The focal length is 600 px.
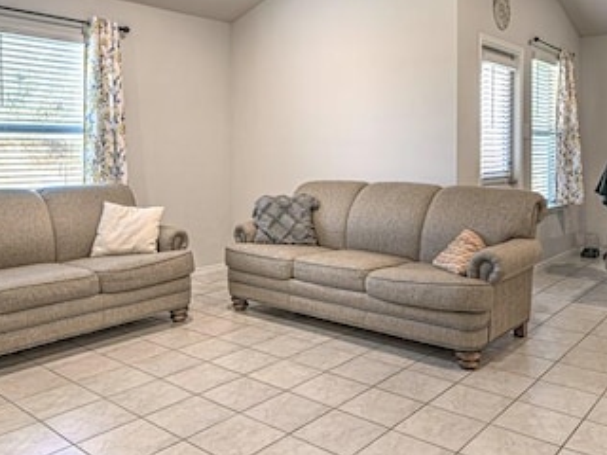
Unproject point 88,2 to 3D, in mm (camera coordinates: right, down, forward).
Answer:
(-1749, -1839, 4778)

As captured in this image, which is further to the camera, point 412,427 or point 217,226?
point 217,226

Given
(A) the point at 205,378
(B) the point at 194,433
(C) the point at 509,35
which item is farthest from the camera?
(C) the point at 509,35

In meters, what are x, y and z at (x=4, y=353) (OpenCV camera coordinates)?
(-1.62, 0.67, 3.40)

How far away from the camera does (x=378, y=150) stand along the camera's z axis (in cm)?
488

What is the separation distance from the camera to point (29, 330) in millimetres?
3480

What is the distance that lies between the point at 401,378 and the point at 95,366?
169 centimetres

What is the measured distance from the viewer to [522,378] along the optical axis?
3.19 meters

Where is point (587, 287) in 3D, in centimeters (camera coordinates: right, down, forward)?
(244, 50, 513)

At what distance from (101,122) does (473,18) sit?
3053mm

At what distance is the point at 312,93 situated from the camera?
17.3ft

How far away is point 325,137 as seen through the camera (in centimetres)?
523

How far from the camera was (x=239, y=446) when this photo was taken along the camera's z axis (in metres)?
2.54

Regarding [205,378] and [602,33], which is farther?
[602,33]

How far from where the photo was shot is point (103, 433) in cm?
269

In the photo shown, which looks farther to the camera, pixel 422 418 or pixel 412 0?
pixel 412 0

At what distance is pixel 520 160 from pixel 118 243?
3.61 meters

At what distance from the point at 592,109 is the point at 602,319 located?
345cm

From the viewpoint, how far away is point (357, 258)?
13.2 ft

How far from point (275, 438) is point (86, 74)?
344 cm

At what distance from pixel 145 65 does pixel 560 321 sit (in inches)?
155

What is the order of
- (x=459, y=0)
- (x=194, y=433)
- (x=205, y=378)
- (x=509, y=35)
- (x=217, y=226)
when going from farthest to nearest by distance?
(x=217, y=226) > (x=509, y=35) > (x=459, y=0) > (x=205, y=378) > (x=194, y=433)

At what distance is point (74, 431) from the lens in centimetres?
272
